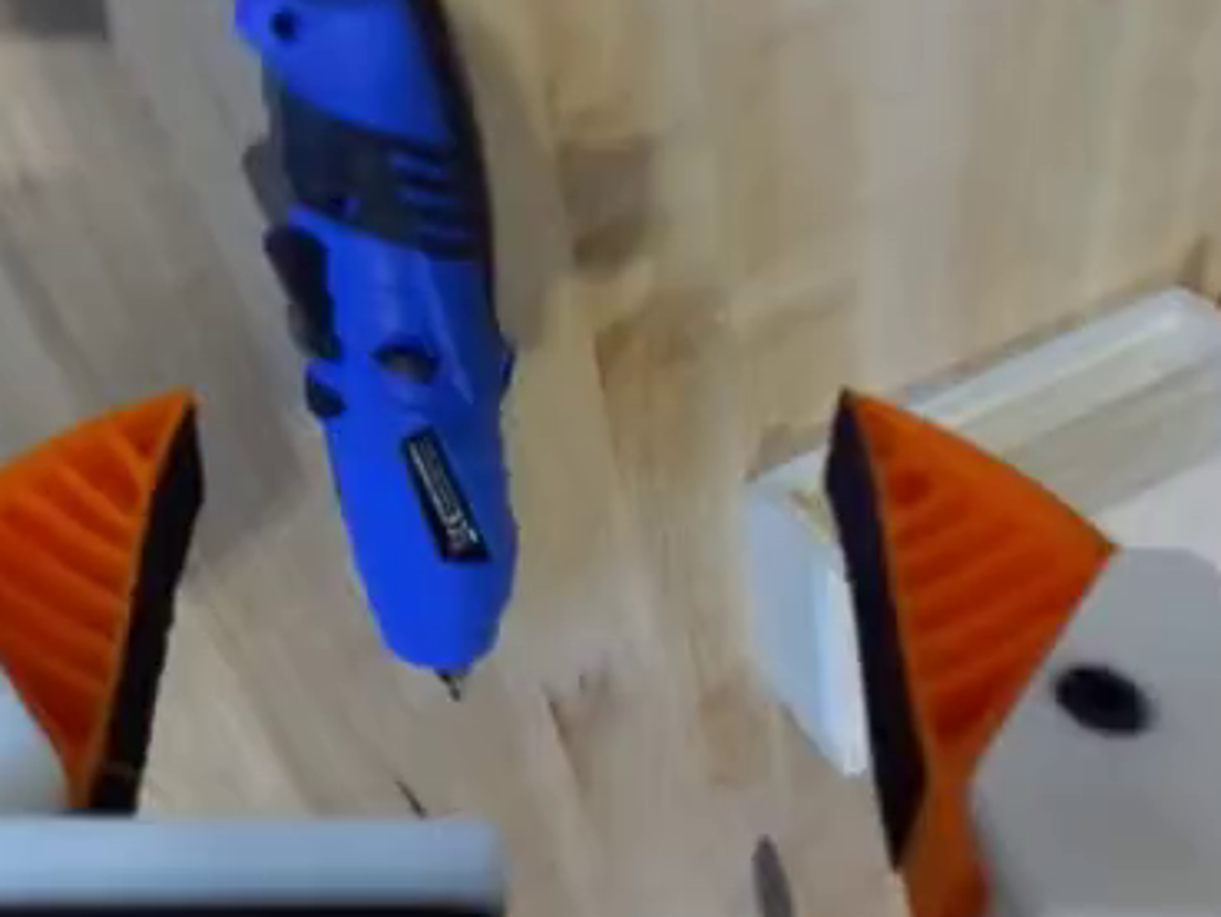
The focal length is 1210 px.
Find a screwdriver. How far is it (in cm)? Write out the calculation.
Position in the image: (378, 299)
Edge pixels: (298, 333), (491, 304)
Size in pixels = √((491 − 298)² + (333 − 304)²) = 195 px
Actual size ≈ 4.7 cm
Depth = focal length × actual size ÷ size in pixels = 1210 × 4.7 ÷ 195 = 29.2 cm
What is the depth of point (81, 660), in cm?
13.1
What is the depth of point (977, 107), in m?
0.367
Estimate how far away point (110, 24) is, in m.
0.261
